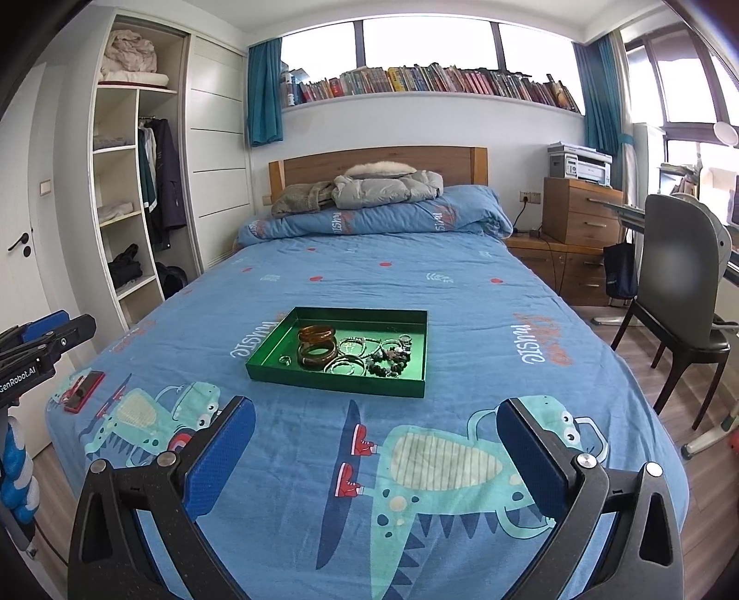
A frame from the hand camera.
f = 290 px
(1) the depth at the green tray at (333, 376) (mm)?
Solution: 419 mm from the camera.
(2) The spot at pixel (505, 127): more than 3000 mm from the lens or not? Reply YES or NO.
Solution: NO
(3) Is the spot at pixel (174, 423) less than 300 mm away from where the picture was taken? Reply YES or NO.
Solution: NO
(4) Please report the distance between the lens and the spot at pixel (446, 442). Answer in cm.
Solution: Estimated at 33.2 cm.
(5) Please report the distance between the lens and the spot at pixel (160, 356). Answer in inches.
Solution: The depth is 21.2 in.
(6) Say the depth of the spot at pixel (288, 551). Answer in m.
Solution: 0.217 m from the camera.
